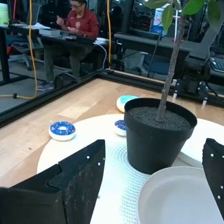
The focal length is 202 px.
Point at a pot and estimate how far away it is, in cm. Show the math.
Location: (158, 134)
Endpoints: (126, 133), (187, 140)
Apparent size = √((187 - 126)² + (140 - 133)²) = 61 px
Real size ≈ 9.6 cm
Depth = focal length · real size / apparent size = 202 · 9.6 / 61 = 31.8 cm
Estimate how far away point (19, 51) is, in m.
3.263
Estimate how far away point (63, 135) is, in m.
0.375
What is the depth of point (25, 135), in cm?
38.4
